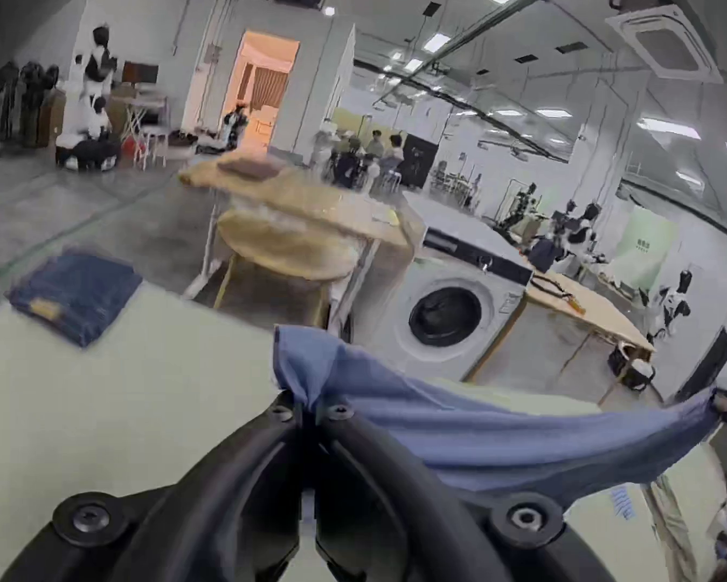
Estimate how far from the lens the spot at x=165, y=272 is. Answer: 148 centimeters.
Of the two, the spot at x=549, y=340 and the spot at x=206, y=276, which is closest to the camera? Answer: The spot at x=206, y=276.
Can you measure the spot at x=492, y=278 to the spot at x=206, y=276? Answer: 144 centimeters.
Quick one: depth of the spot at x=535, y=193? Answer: 594 centimeters.
